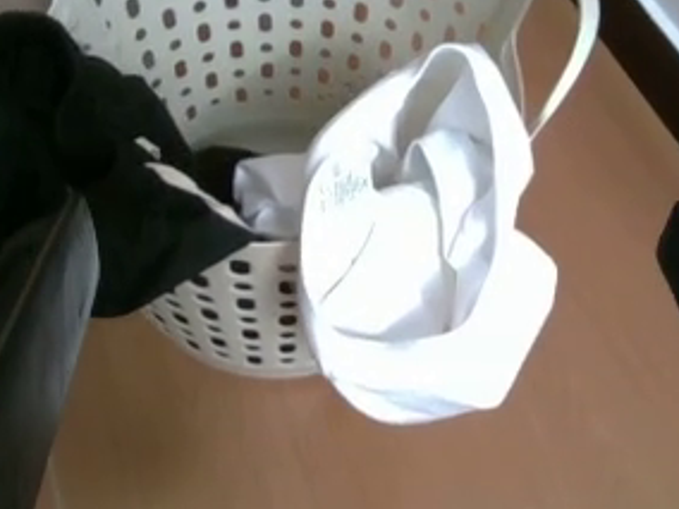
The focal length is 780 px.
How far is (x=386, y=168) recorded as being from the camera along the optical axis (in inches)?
20.37

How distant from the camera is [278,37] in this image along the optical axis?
0.837 meters

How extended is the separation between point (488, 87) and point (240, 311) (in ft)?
0.861

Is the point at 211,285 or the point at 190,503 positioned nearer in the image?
the point at 211,285

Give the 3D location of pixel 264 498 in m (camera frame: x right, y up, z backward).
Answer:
(-0.073, -0.239, -0.758)

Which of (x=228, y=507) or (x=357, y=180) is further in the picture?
(x=228, y=507)

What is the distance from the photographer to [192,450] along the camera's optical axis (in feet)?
2.554

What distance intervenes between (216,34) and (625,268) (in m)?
0.537

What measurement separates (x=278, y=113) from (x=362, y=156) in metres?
0.441

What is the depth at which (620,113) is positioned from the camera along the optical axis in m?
1.046

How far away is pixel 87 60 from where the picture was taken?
1.740 ft

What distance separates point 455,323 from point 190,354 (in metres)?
0.386

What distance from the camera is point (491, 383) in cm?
47.1

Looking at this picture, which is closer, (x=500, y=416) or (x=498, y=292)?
(x=498, y=292)

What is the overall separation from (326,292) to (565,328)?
0.482 meters

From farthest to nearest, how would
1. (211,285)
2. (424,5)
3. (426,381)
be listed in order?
(424,5) → (211,285) → (426,381)

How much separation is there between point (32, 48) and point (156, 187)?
0.138 m

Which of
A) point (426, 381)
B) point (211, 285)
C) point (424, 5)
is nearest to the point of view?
point (426, 381)

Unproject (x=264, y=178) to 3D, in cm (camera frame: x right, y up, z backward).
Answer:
(-5.4, 5.5, -56.4)

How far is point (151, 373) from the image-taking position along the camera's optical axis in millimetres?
816

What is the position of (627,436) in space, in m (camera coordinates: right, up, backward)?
(0.303, -0.191, -0.817)

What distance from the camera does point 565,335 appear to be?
87.2 cm

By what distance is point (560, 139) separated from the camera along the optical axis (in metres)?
1.017
